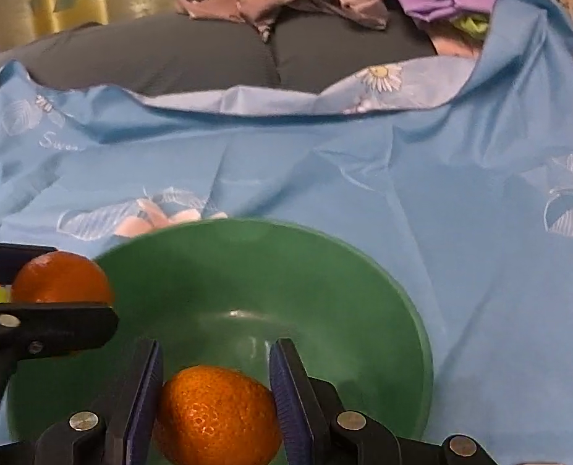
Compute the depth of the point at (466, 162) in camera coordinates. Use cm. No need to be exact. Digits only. 50
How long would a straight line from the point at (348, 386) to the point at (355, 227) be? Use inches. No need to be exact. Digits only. 7
